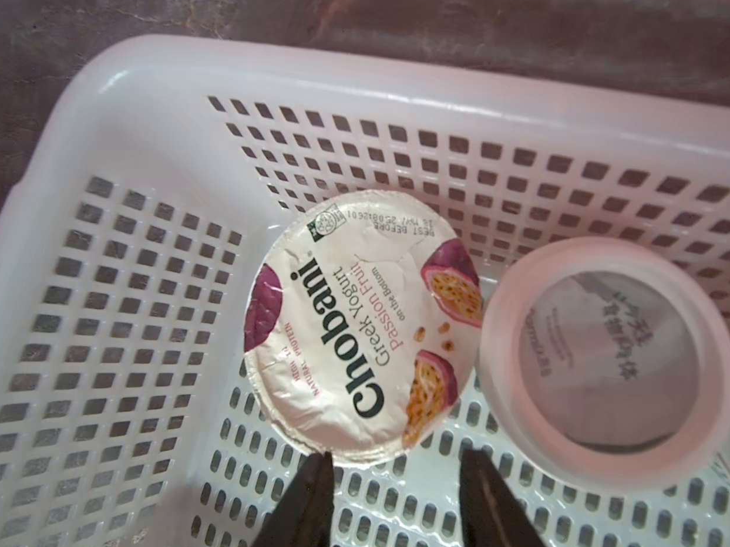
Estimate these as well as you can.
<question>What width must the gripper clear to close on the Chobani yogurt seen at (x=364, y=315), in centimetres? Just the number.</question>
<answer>9.2</answer>
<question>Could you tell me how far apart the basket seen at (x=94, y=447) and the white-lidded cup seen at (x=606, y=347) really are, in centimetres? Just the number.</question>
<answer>20.8</answer>
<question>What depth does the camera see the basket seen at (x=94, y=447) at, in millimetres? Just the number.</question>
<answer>171</answer>
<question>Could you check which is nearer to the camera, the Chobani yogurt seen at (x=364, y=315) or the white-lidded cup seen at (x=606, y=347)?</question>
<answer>white-lidded cup</answer>
